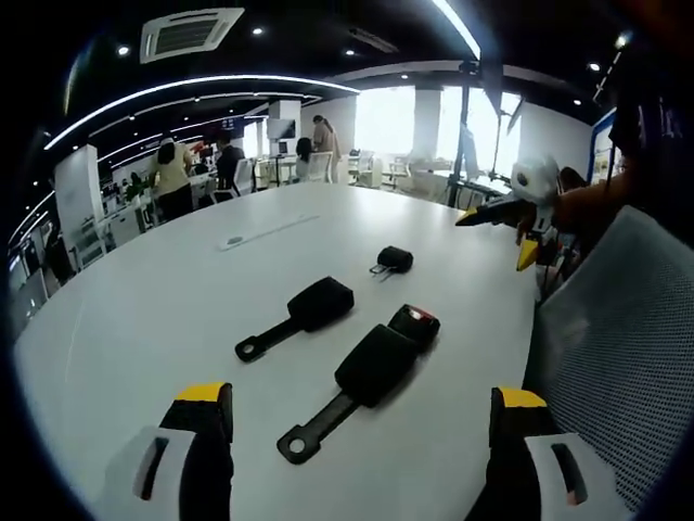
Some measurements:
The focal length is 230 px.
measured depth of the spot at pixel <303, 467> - 13 cm
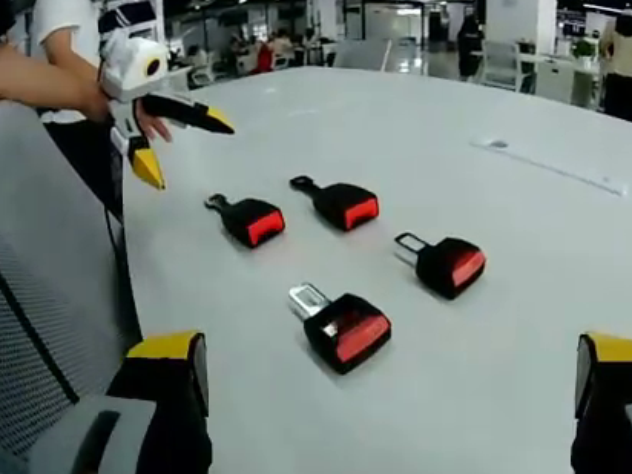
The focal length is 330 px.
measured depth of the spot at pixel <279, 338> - 25 cm
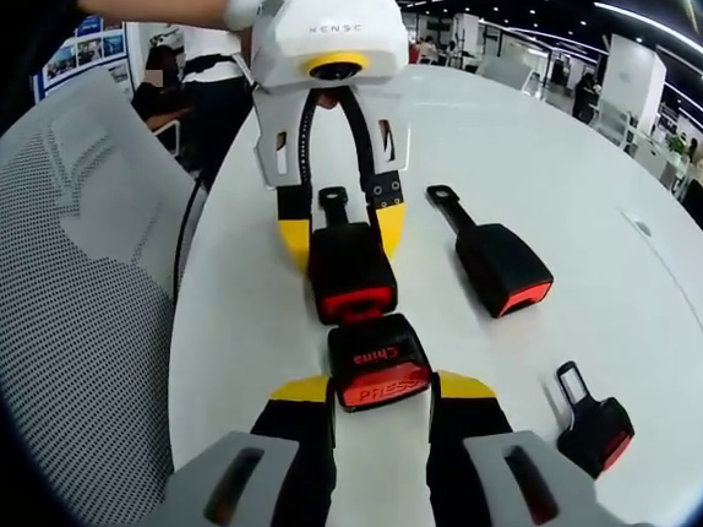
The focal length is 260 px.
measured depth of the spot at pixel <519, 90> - 87 cm
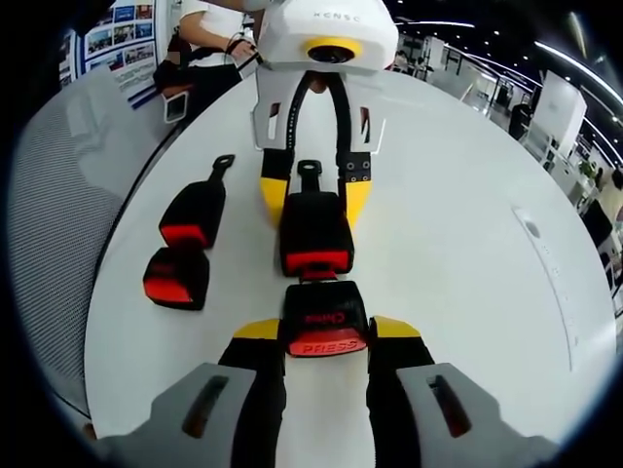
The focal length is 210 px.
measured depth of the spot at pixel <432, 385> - 5 cm
